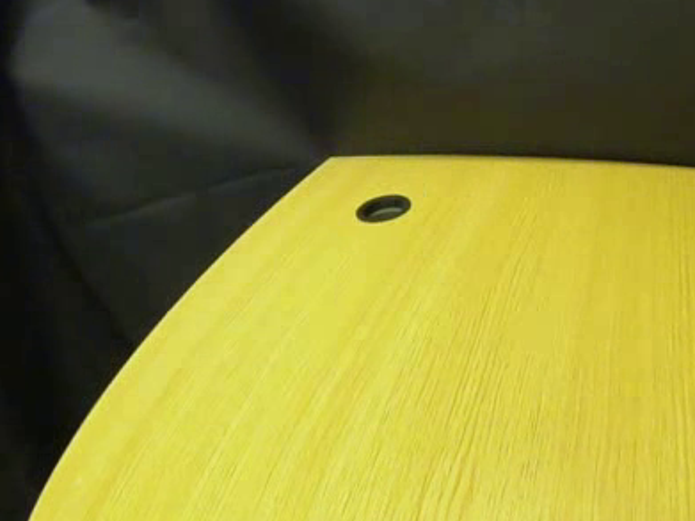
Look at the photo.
- Compute the norm of the vector from pixel (452, 146) to pixel (594, 424). Give it in m.
- 0.43m
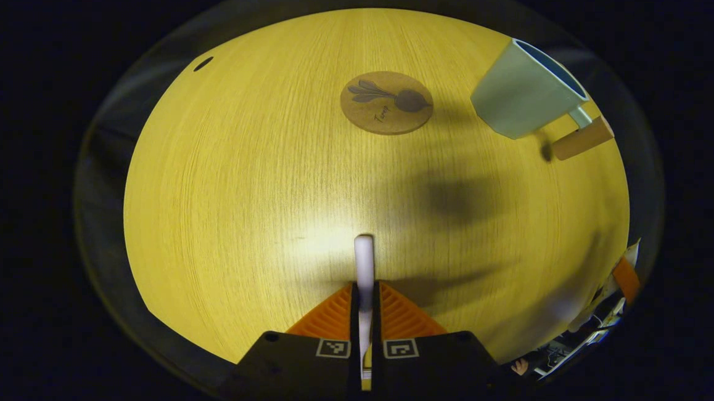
- Compute the norm of the vector from pixel (441, 278) to pixel (349, 273). Give it in m.
- 0.08m
